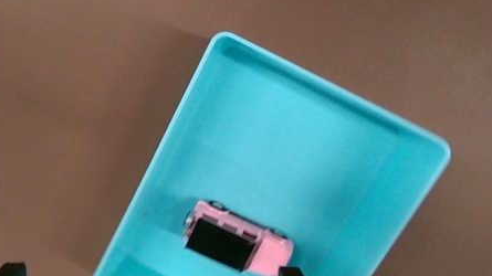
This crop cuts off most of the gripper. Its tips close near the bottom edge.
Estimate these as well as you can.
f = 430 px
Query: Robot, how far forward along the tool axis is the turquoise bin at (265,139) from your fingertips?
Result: 33.8 cm
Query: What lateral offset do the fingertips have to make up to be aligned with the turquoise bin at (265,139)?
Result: 11.0 cm right
